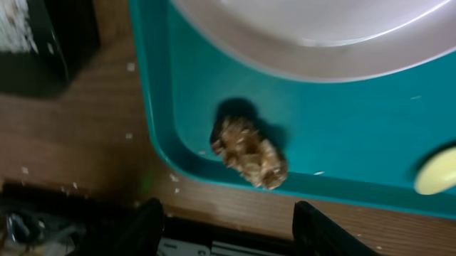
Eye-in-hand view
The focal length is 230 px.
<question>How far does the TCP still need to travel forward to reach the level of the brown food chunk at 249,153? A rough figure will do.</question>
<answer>7 cm</answer>
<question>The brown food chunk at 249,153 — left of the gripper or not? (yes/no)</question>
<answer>no</answer>
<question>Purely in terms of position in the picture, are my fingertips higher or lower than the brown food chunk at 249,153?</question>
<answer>lower</answer>
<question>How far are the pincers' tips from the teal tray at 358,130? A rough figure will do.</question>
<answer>12 cm</answer>
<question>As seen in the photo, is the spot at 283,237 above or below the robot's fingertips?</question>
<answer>below</answer>
